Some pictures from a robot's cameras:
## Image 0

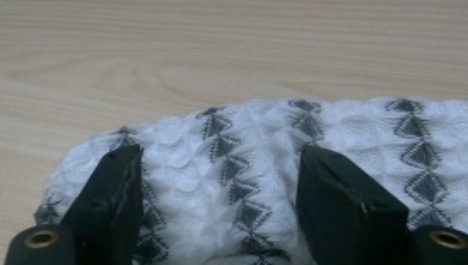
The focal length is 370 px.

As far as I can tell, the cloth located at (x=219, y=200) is 9.4 cm from the camera.
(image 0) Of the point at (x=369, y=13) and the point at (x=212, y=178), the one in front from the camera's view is the point at (x=212, y=178).
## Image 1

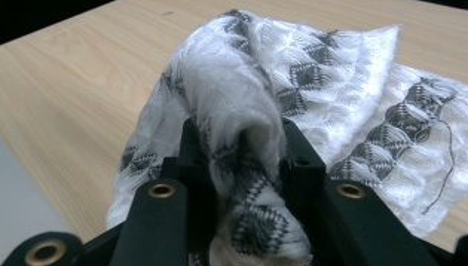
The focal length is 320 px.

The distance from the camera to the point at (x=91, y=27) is 41.0 cm.
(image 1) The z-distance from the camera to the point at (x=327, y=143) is 11.1 cm.
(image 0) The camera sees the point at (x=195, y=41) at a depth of 22.4 cm.
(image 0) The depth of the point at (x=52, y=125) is 17.6 cm.
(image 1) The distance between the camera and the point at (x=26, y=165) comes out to 23.5 cm.
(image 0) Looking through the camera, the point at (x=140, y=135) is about 12.2 cm away.
